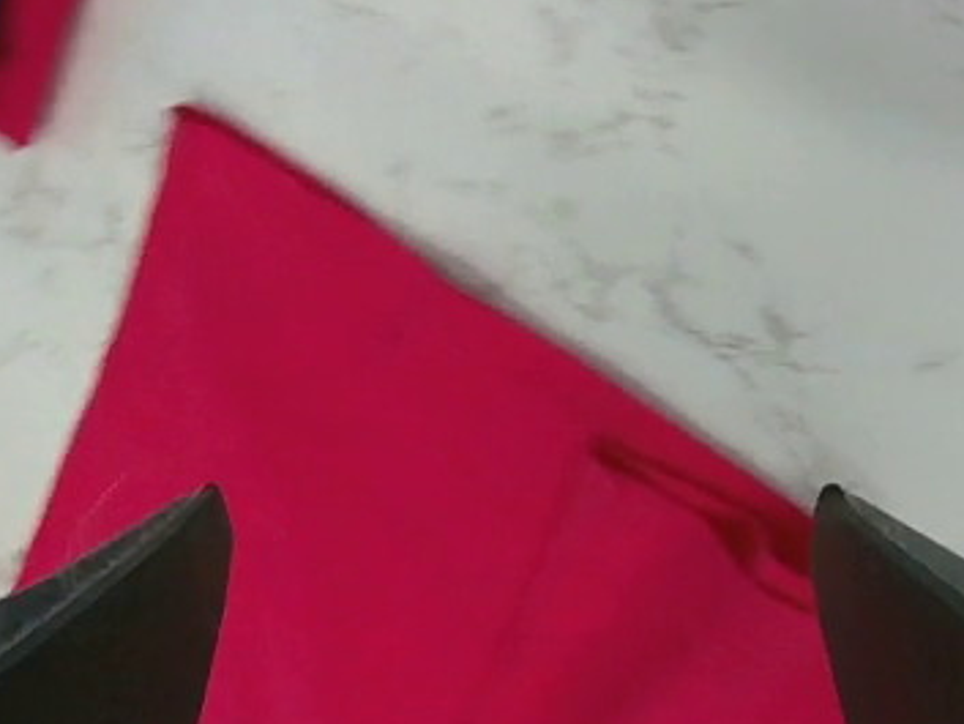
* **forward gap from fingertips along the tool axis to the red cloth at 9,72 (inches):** 9.6
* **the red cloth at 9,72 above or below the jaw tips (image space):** above
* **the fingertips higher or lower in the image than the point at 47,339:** lower
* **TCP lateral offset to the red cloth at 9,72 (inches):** left: 7.1
